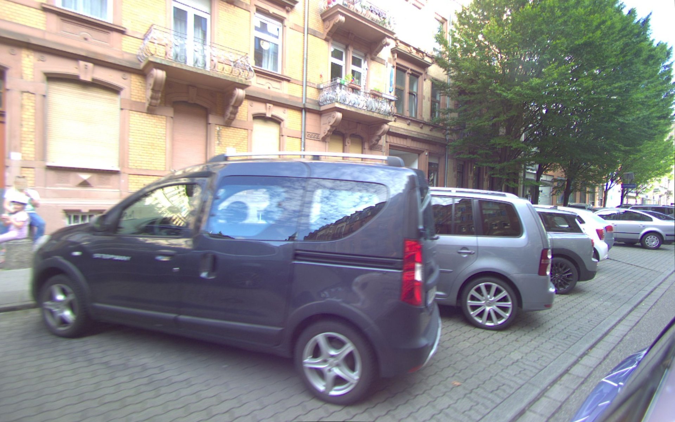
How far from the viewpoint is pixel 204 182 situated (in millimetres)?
3064

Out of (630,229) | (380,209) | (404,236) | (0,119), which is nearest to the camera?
(380,209)

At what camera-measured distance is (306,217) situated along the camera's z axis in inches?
117

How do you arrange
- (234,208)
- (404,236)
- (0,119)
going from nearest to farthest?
(234,208) < (404,236) < (0,119)

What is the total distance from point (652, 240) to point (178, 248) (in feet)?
54.9

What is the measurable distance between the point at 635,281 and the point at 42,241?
380 inches

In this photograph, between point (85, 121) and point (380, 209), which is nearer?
point (380, 209)

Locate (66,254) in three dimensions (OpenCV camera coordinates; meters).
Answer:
(-2.52, 0.43, 3.31)

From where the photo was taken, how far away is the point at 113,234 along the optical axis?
10.5ft

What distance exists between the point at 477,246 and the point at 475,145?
17998mm

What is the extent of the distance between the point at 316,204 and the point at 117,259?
6.59 feet

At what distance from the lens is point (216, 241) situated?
2821mm

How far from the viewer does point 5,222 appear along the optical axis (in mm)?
5730

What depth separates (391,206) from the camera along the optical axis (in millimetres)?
2485

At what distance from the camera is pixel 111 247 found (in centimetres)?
323

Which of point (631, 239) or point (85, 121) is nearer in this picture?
point (85, 121)

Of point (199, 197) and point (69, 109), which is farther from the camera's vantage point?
point (69, 109)

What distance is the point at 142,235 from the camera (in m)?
3.13

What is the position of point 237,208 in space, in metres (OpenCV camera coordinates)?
(-0.82, 0.01, 2.99)

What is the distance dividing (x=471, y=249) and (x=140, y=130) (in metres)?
9.61

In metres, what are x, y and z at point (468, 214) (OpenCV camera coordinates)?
(1.69, 0.09, 4.34)

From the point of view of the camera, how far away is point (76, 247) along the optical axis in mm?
3307

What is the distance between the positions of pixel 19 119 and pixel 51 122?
0.65 m
